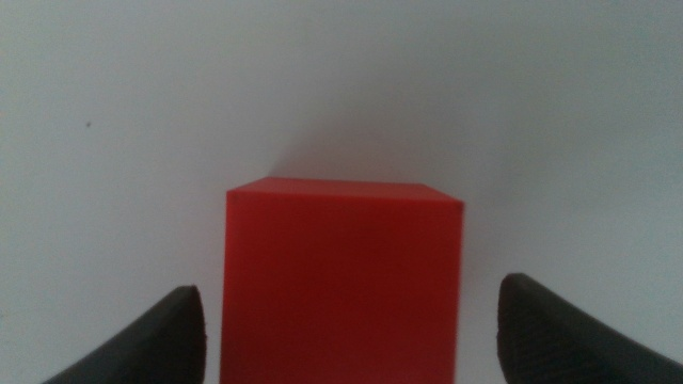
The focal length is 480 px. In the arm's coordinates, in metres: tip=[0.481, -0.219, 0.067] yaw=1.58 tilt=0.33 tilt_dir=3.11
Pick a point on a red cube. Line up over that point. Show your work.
Red cube: pixel (342, 283)
Where the gripper would land: (361, 310)
Offset right in the image ≈ -0.004 m
Offset up in the image ≈ 0.010 m
Image right, in the arm's axes = (cos(yaw), sin(yaw)) = (cos(1.58), sin(1.58)) = (-0.009, 1.000)
Image up, in the arm's axes = (-sin(yaw), cos(yaw)) = (-1.000, -0.009)
Move = offset right × image right + offset up × image up = -0.004 × (-0.009, 1.000) + 0.010 × (-1.000, -0.009) = (-0.010, -0.004) m
New position = tip + move = (0.481, -0.219) + (-0.010, -0.004) = (0.471, -0.223) m
Distance to move = √((-0.010)² + (-0.004)²) = 0.011 m
Lined up already (within 0.02 m)? 0.011 < 0.02, so yes
